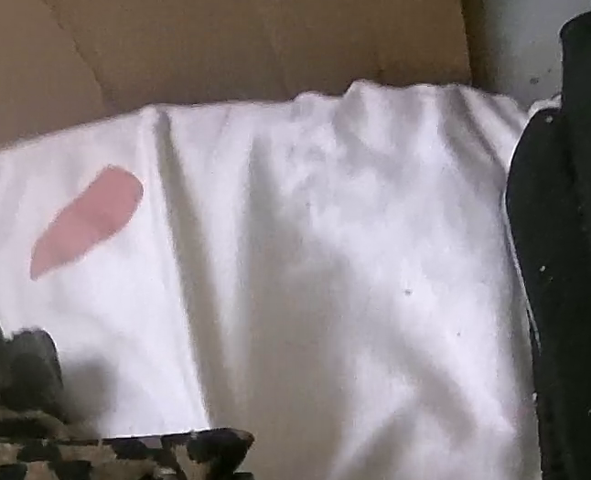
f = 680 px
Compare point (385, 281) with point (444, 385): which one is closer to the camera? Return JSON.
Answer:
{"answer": "point (444, 385)"}
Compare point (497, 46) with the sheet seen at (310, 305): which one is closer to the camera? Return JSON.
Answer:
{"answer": "sheet seen at (310, 305)"}
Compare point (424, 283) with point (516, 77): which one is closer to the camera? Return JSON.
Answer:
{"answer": "point (424, 283)"}
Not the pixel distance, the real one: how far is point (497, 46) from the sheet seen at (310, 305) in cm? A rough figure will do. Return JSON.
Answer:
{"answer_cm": 19}
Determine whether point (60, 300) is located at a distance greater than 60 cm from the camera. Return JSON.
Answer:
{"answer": false}
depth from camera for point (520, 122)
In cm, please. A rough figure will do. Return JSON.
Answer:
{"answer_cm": 32}
